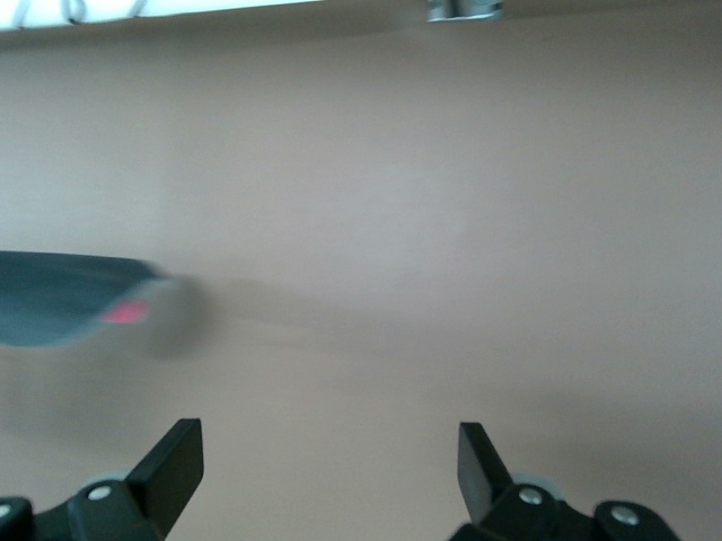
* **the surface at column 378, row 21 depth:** 56.5 cm
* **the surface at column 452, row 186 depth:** 53.2 cm
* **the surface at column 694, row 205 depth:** 45.5 cm
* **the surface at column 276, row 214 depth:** 60.4 cm
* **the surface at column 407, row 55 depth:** 55.2 cm
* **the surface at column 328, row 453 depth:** 57.3 cm
